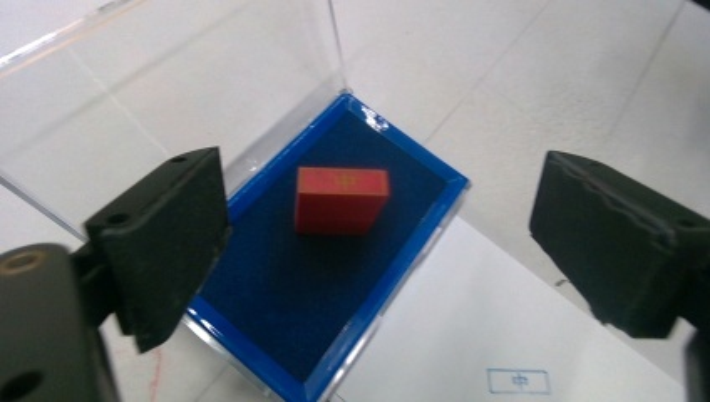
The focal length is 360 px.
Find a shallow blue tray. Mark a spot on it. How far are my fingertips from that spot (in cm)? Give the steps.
Where the fingertips would meet: at (371, 185), depth ≈ 10.8 cm
Shallow blue tray: at (297, 292), depth ≈ 15.2 cm
Forward = object depth − fingertip depth = 15.2 − 10.8 = 4.4 cm
Right of the fingertips ≈ -2.9 cm
Down from the fingertips ≈ 4.3 cm
Total distance = √(forward² + right² + down²) = √(4.4² + (-2.9)² + 4.3²) = 6.8 cm
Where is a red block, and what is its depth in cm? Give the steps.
Position in the image: (340, 195)
Opposite edges: (297, 201), (385, 201)
Apparent size = 385 − 297 = 88 px
True size ≈ 3.2 cm
Depth = focal length × true size ÷ apparent size = 360 × 3.2 ÷ 88 = 13.1 cm
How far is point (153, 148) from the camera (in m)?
0.181
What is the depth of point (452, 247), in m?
0.186
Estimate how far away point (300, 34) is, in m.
0.231
